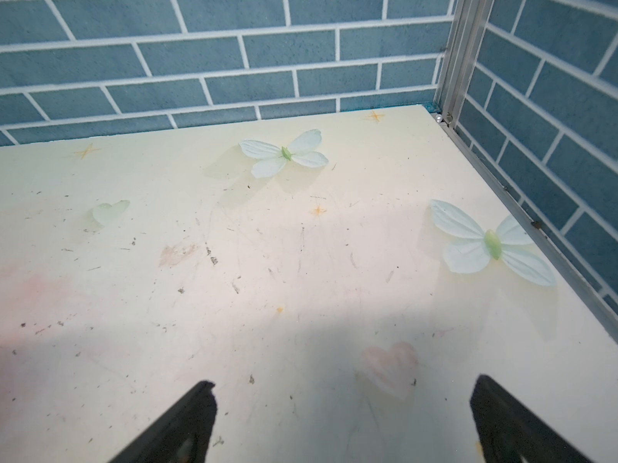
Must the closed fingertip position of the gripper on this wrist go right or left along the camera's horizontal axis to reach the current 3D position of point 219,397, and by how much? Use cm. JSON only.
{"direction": "left", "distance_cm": 6.4}

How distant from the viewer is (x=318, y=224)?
25.1 centimetres

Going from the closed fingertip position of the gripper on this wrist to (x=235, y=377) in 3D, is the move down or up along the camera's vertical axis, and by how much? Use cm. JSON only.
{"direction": "down", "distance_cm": 3.3}

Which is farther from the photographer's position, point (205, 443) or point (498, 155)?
point (498, 155)

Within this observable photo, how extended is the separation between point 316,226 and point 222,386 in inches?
5.49

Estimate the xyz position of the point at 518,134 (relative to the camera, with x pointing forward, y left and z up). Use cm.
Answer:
(29.7, -25.9, 11.1)

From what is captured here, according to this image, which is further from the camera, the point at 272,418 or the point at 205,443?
the point at 272,418

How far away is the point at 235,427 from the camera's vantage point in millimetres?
152

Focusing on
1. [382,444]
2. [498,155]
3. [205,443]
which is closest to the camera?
[205,443]

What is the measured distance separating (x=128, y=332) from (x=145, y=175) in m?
0.19

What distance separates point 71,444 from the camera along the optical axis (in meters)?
0.16

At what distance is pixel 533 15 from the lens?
0.861ft

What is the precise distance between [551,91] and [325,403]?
0.35 metres

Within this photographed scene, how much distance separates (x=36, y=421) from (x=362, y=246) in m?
0.23

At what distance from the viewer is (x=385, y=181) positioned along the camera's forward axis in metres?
0.28

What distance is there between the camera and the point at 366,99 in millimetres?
419

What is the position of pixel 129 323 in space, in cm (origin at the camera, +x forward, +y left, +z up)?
(20.4, 12.8, -6.3)

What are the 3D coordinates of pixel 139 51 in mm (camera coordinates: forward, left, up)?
(364, 208, 210)

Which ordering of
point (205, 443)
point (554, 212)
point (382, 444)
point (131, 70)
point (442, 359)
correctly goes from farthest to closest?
point (131, 70), point (554, 212), point (442, 359), point (382, 444), point (205, 443)

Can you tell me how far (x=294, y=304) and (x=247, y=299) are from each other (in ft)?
0.12

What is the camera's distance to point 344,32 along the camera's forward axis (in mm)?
359

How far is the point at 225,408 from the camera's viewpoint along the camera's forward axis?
0.523 feet

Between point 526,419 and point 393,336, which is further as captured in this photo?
point 393,336

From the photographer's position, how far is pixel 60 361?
0.628ft

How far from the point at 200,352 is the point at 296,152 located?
9.17 inches

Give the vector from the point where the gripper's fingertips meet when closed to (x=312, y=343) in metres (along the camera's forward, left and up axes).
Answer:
(0.086, 0.007, -0.018)

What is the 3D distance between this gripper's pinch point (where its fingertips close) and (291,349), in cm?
9.0
